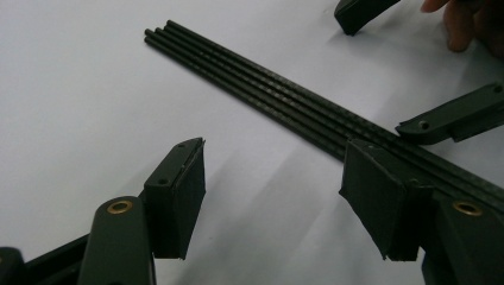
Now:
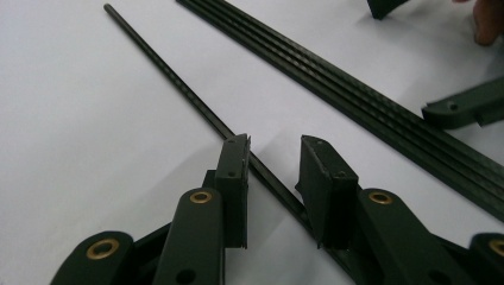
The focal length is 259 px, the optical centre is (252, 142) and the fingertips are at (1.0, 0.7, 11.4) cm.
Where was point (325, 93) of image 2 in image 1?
[299, 119]
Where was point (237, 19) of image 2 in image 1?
[208, 50]
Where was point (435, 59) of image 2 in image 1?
[410, 71]
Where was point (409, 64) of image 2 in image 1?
[384, 80]
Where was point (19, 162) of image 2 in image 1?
out of view
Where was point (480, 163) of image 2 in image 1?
[460, 177]
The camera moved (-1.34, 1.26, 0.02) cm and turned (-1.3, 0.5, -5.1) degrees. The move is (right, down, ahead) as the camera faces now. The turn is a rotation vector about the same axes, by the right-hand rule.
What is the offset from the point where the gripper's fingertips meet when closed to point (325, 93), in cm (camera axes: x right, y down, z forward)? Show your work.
In image 1: (299, 119)
Lens distortion: small
With the camera's turn undone = (299, 119) rotated by (1.3, -0.5, 5.1) degrees = (299, 117)
Parallax in x = 299 - 325 = -26 px
Pixels from centre = 299 - 252 = 47 px
Depth = (focal length * move right - pixels from centre * move ahead) / parallax = (259 * (-1.34) - 47 * 0.02) / (-26) = (-347.06 - 0.94) / (-26) = -348 / (-26) = 13.4 cm
Right of the camera = (x - centre x) * depth / focal length = (325 - 252) * 13.4 / 259 = 3.8 cm
Down from the camera = (y - centre y) * depth / focal length = (93 - 142) * 13.4 / 259 = -2.5 cm
From the fingertips = (right, down, depth) - fingertips = (3.8, -2.5, 13.4) - (1.0, 0.7, 11.4) = (2.8, -3.2, 2.0) cm
Between the fingers? no
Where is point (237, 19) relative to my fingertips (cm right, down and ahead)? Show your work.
In image 1: (208, 50)
Lens distortion: small
With the camera's turn undone = (208, 50) rotated by (1.3, -0.5, 5.1) degrees = (214, 40)
Parallax in x = 214 - 237 = -23 px
Pixels from centre = 214 - 252 = -38 px
Depth = (focal length * move right - pixels from centre * move ahead) / parallax = (259 * (-1.34) - (-38) * 0.02) / (-23) = (-347.06 - (-0.76)) / (-23) = -346.3 / (-23) = 15.1 cm
Right of the camera = (x - centre x) * depth / focal length = (237 - 252) * 15.1 / 259 = -0.9 cm
Down from the camera = (y - centre y) * depth / focal length = (19 - 142) * 15.1 / 259 = -7.2 cm
From the fingertips = (right, down, depth) - fingertips = (-0.9, -7.2, 15.1) - (1.0, 0.7, 11.4) = (-1.9, -7.9, 3.7) cm
Between the fingers? no
